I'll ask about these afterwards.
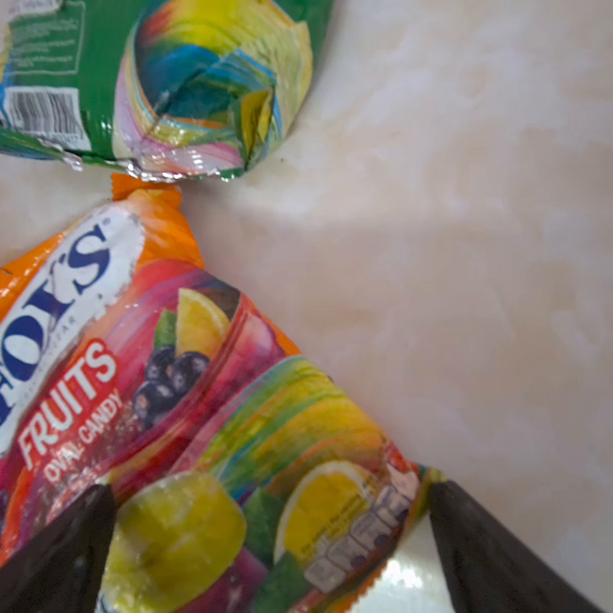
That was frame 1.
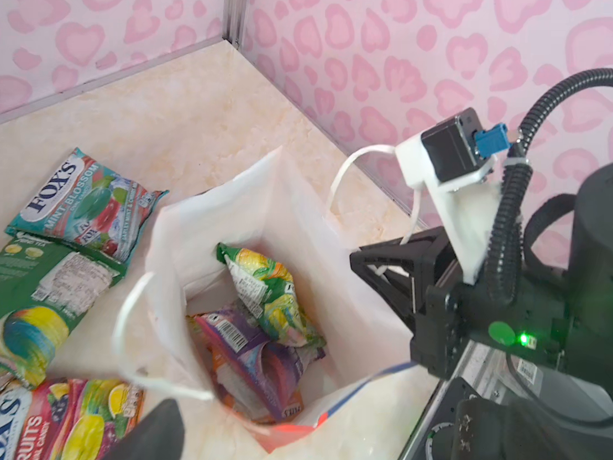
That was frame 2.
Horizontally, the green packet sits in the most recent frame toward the left.
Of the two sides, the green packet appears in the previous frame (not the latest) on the left.
